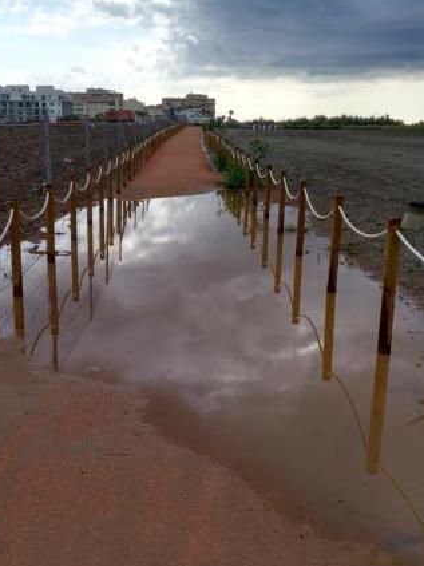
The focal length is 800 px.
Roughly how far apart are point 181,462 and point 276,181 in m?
19.7

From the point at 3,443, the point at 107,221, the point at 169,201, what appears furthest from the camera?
the point at 169,201

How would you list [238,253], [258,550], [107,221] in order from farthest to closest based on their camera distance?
1. [107,221]
2. [238,253]
3. [258,550]

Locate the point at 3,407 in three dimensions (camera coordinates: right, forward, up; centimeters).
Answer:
(-147, 550, -88)

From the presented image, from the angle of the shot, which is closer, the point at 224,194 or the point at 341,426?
the point at 341,426

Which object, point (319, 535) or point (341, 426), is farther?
point (341, 426)

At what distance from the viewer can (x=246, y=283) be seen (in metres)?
10.1

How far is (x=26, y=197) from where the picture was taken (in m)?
17.8

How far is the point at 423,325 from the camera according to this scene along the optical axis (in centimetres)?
804

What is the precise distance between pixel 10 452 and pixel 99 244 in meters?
8.55

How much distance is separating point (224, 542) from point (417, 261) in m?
8.10

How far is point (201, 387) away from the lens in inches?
239

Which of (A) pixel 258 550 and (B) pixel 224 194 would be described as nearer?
(A) pixel 258 550

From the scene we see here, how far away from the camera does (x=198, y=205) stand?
1940cm

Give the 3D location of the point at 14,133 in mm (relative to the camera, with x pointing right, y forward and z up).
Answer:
(-10339, 41738, 7807)

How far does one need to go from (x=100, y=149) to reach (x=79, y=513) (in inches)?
1280

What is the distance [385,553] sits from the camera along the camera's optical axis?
12.5 feet

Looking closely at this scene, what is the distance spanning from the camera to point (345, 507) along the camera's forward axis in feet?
14.0

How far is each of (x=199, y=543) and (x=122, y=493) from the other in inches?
26.1

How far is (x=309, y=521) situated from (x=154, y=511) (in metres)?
0.81

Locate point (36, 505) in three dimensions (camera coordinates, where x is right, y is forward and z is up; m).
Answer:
(-0.92, 4.07, -1.17)

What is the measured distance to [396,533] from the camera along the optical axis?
4011 mm

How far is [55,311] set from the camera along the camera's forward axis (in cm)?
835
